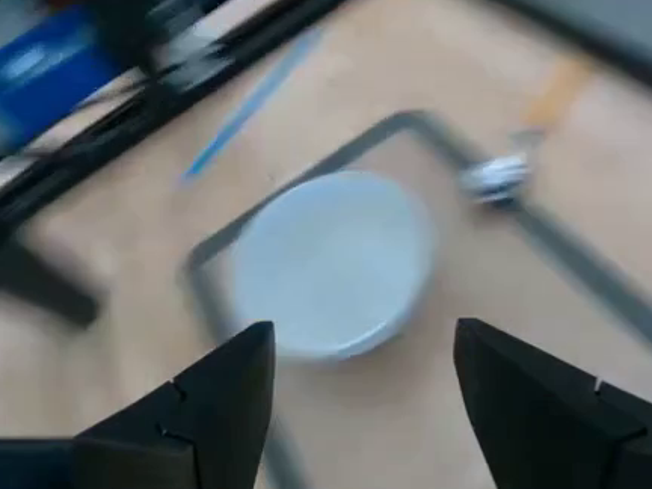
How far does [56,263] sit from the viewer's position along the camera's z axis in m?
0.454

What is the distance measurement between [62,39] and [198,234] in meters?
1.911

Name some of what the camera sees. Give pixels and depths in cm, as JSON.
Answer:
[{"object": "bowl", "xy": [329, 264], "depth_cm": 42.6}]

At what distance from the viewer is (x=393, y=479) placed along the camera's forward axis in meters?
0.330

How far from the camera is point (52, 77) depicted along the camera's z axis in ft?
6.204

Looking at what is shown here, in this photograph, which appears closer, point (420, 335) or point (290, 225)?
point (420, 335)

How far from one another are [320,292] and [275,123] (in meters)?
0.245

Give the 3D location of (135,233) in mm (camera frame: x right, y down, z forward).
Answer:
(-217, -13, 552)

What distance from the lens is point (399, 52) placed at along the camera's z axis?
1.833ft

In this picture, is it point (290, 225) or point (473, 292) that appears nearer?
point (473, 292)

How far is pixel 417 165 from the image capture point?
0.465 metres

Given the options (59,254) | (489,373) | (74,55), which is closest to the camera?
(489,373)

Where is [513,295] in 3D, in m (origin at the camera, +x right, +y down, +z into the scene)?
(0.141, 0.038, 0.369)

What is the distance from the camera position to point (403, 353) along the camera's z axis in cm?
37.4

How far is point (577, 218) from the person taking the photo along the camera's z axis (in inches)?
15.13

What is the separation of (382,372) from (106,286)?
32.3 cm

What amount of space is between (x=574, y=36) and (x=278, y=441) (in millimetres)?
451

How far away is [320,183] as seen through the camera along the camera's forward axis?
401 mm
